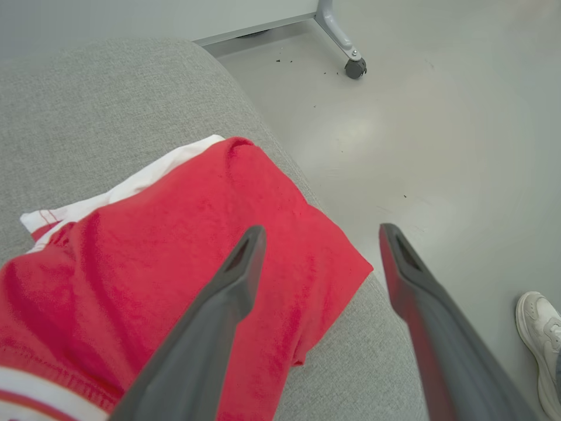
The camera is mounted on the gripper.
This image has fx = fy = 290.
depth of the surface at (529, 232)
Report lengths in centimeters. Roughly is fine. Approximately 64cm
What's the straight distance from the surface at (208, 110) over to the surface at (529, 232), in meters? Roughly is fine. Approximately 0.78m
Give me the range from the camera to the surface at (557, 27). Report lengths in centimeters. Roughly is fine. Approximately 98cm
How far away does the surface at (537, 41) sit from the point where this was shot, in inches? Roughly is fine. Approximately 37in
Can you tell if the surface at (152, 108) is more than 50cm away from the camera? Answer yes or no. No
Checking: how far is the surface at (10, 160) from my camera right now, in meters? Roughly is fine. Approximately 0.23m
